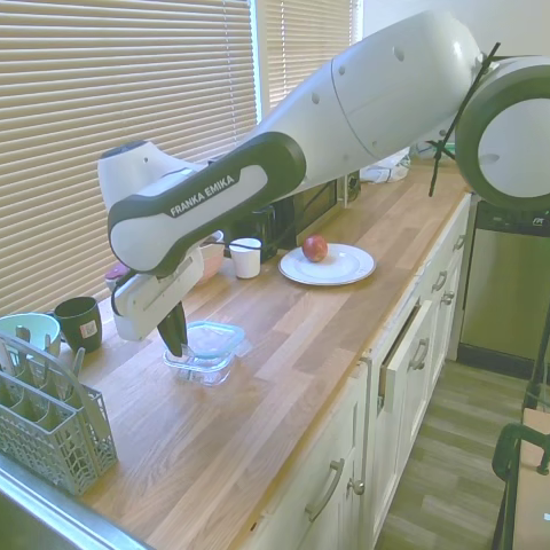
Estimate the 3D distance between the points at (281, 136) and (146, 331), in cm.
36.6
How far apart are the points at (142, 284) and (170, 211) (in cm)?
19.9
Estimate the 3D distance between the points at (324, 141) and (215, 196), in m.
0.119
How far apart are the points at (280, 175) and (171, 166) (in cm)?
20.6
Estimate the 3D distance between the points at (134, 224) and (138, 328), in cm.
19.9
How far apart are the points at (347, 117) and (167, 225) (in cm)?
21.3
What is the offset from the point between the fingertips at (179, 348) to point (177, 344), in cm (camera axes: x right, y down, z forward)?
0.1, -1.2, -2.5
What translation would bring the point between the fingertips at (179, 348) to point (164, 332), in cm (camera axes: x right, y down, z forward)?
-1.8, -3.2, -3.5
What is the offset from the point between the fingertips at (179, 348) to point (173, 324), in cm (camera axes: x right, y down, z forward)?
-0.1, -4.6, -4.4
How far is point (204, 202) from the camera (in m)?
0.460
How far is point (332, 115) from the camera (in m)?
0.416
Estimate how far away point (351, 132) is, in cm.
41.8
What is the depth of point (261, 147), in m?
0.424
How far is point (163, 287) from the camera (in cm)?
68.7
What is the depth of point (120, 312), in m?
0.624
